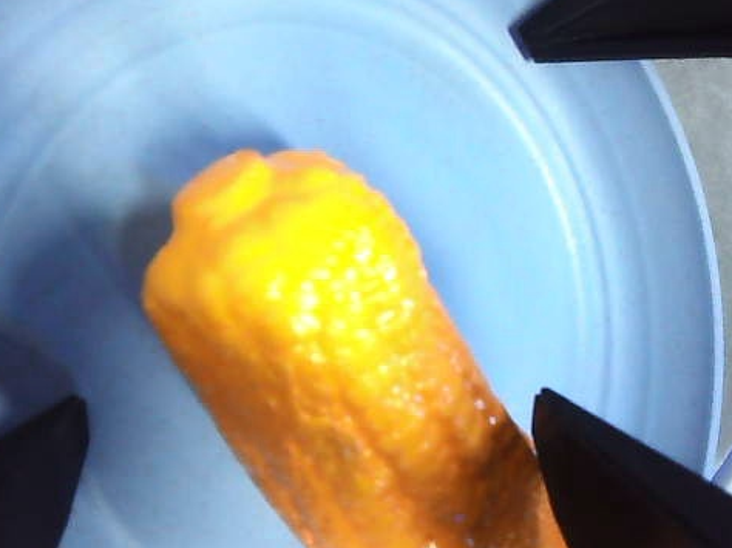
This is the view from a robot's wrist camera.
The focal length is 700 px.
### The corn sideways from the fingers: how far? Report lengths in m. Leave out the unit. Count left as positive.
-0.002

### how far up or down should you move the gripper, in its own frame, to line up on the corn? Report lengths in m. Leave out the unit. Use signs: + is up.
0.015

